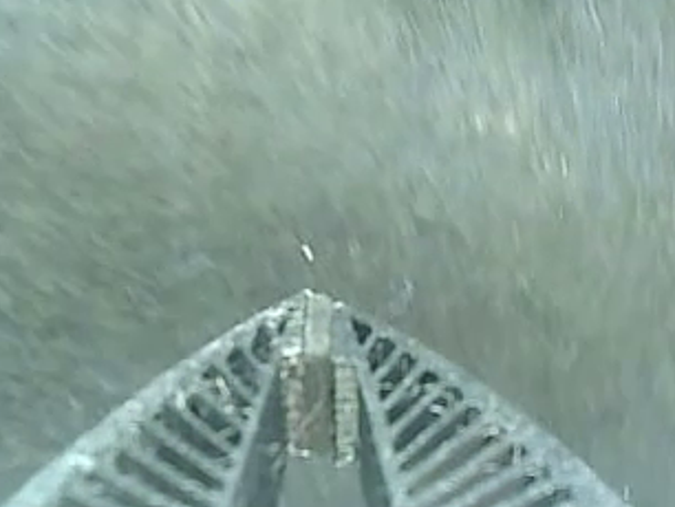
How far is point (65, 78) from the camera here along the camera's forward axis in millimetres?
171

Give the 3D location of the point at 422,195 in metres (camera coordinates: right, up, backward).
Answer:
(0.015, 0.011, -0.181)

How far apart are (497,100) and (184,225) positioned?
0.063 meters

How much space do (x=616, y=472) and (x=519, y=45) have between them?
0.267 ft

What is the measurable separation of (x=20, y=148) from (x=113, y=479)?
0.085m

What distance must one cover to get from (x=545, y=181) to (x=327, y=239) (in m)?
0.044

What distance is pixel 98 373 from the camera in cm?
16.7

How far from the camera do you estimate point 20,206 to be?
0.548ft

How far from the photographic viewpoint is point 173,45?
175 mm

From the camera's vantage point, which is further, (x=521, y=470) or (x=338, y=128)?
(x=338, y=128)

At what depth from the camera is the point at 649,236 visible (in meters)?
0.190

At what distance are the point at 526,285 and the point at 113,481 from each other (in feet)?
0.335

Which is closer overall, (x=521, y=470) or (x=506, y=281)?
(x=521, y=470)

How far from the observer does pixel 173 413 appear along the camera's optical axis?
4.36 inches

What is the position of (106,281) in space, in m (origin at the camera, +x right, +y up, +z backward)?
(-0.038, -0.004, -0.169)

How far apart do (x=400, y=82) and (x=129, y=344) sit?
0.067 metres

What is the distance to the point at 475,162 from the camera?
184 millimetres

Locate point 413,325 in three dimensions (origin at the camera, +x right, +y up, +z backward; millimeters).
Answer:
(14, -13, -179)

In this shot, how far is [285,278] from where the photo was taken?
0.175 metres

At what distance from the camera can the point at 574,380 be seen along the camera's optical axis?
18.4 cm
